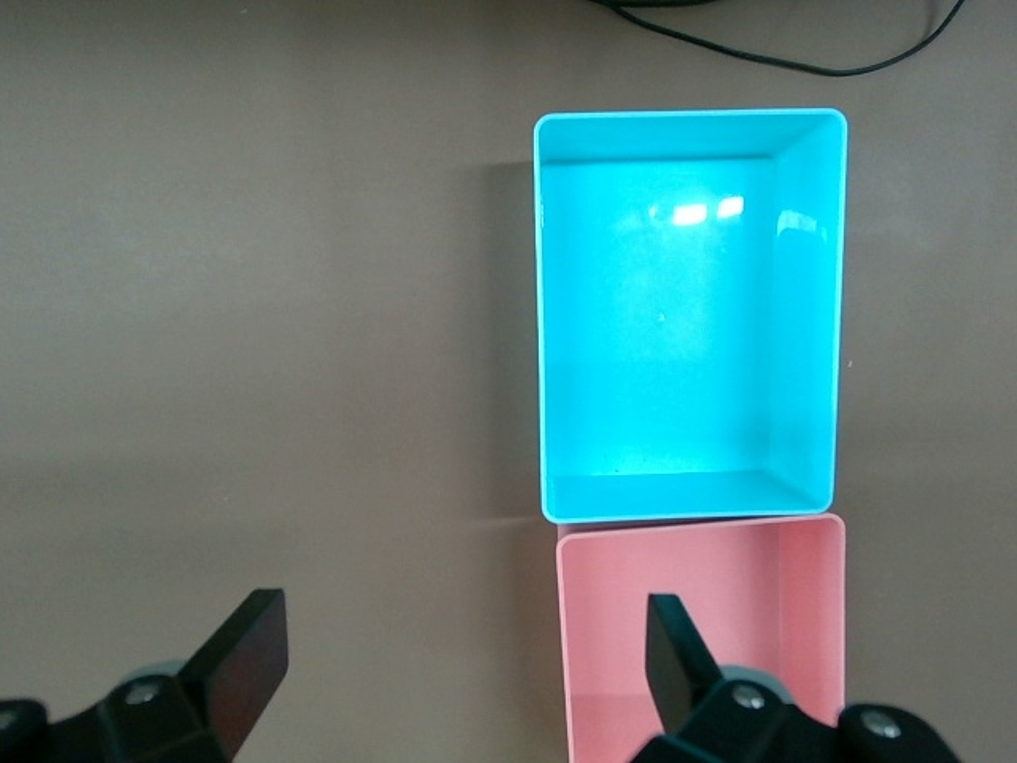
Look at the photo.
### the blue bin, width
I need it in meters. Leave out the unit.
0.254

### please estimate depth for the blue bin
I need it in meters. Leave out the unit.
0.576

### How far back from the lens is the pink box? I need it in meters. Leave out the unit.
0.613

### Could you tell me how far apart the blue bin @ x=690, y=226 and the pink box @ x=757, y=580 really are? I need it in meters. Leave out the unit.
0.356

